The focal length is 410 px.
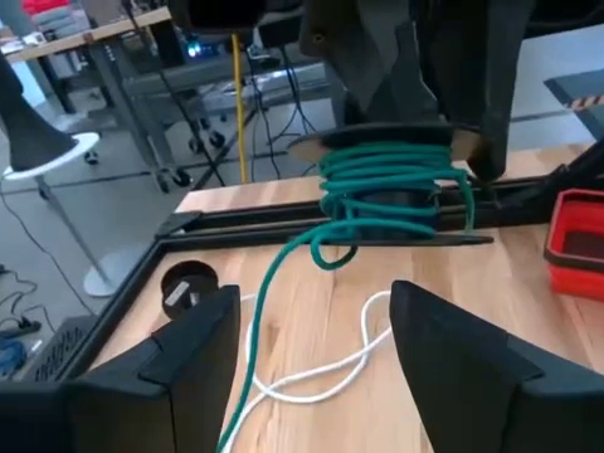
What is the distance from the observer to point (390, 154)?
0.121 meters

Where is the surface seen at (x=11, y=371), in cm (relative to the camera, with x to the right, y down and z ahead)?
(-114.8, 57.5, 154.1)

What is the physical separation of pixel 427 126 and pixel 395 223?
2.9 centimetres

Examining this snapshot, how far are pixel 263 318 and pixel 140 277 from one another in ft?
0.688

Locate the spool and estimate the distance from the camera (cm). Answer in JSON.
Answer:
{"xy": [386, 189], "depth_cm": 12.0}

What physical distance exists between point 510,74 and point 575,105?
2558mm

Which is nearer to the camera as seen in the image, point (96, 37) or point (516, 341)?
point (516, 341)

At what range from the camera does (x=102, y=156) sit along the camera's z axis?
344.2 centimetres

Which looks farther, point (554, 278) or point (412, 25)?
point (554, 278)

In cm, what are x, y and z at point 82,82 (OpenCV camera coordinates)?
(-172.5, -113.1, 311.2)

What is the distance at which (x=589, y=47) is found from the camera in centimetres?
281.4

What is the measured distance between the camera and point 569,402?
1.99 inches

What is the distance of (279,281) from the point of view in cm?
50.1

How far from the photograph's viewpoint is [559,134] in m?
2.025

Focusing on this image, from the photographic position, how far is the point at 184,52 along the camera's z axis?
7.348 feet

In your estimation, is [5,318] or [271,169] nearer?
[5,318]

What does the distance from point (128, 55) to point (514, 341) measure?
251.7cm

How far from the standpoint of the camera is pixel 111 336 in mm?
487
